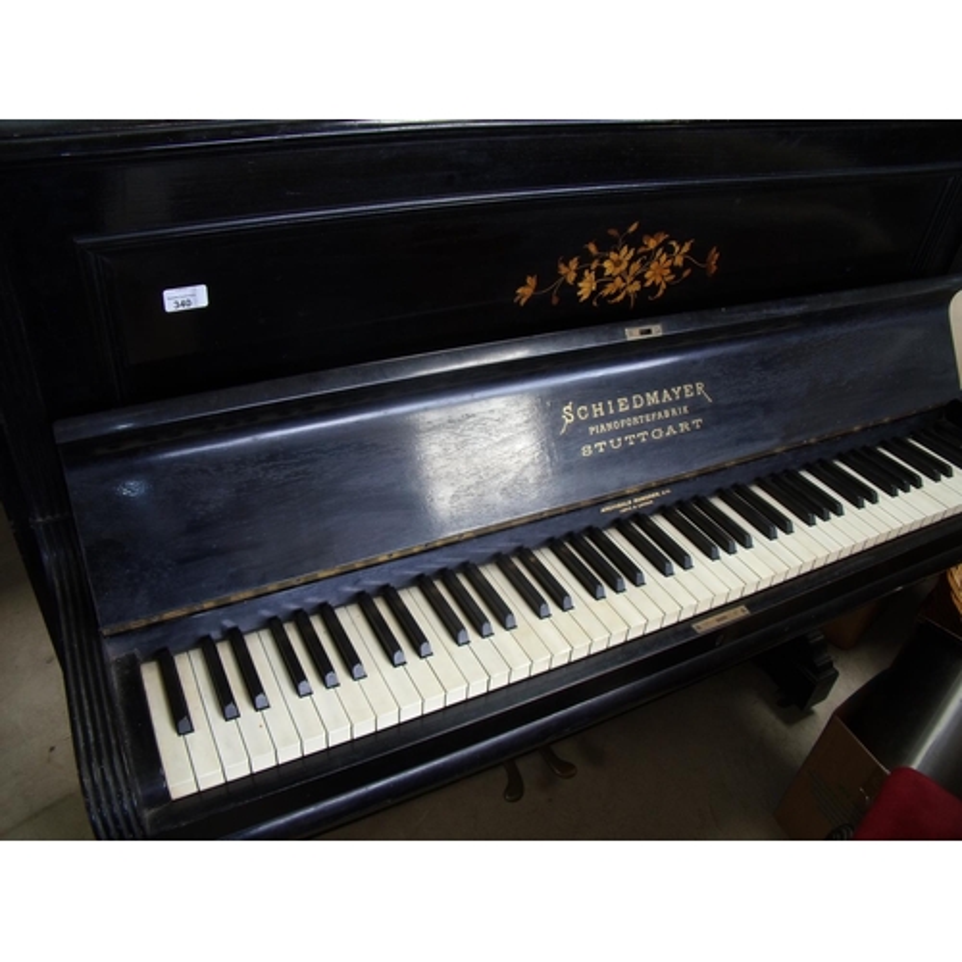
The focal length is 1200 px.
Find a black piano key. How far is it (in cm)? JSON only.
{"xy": [174, 693], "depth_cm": 104.0}
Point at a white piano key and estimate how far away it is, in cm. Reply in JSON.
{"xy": [168, 737], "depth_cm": 102.4}
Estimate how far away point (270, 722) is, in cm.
104.7
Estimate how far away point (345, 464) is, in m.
1.13
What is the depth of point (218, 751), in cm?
102.3
